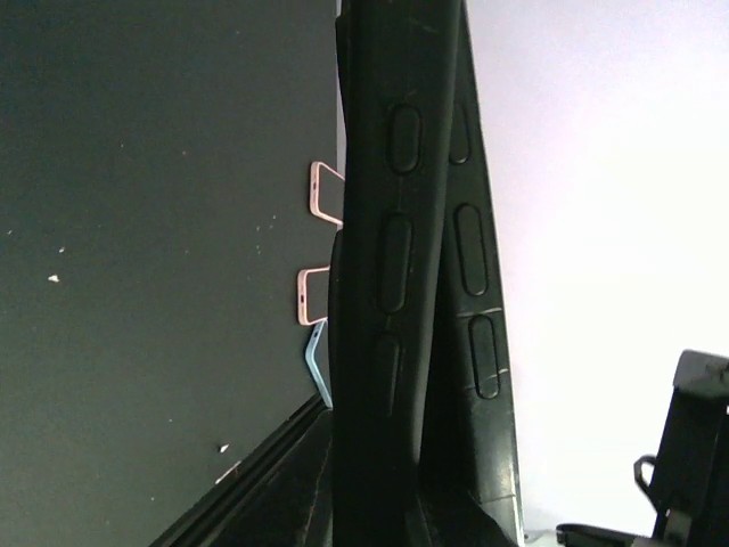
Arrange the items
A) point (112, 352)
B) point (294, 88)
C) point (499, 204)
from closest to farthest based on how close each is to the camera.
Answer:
point (112, 352) < point (294, 88) < point (499, 204)

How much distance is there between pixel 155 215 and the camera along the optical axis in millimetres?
346

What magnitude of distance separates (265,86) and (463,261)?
50.4 cm

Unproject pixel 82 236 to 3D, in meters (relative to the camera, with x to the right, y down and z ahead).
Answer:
(-0.182, -0.026, 0.285)

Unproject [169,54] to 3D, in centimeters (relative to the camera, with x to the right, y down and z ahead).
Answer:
(-15.6, -17.7, 35.1)

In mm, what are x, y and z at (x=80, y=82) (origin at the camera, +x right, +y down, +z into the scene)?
(-180, -122, 278)

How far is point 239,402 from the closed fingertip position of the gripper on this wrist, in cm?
41.8

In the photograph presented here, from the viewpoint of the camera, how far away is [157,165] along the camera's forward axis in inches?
13.62

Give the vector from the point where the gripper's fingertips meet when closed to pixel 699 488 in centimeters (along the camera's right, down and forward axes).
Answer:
(14.4, 5.8, 9.6)

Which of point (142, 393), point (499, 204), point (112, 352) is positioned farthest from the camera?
point (499, 204)

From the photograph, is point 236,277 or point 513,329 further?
point 513,329

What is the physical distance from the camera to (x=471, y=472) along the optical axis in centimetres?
6.5

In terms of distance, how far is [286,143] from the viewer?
0.553 m

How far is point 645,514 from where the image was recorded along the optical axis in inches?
28.52

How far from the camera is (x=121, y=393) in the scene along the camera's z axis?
1.056 feet

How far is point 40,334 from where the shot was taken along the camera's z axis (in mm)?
261

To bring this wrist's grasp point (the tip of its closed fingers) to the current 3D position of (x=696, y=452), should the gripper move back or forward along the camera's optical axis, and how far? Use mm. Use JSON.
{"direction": "forward", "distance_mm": 101}

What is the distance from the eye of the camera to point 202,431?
416mm

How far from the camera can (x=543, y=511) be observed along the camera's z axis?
2.534ft

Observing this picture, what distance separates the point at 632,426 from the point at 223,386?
0.644 metres

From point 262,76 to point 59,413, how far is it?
38.2cm

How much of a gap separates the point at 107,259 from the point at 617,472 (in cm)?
80.0

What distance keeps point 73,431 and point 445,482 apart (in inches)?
12.11

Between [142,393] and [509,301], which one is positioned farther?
[509,301]

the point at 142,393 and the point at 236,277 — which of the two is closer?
the point at 142,393

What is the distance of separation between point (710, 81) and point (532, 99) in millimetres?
239

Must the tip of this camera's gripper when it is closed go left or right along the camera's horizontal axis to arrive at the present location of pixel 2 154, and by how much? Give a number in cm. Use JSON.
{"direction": "left", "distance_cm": 19.5}
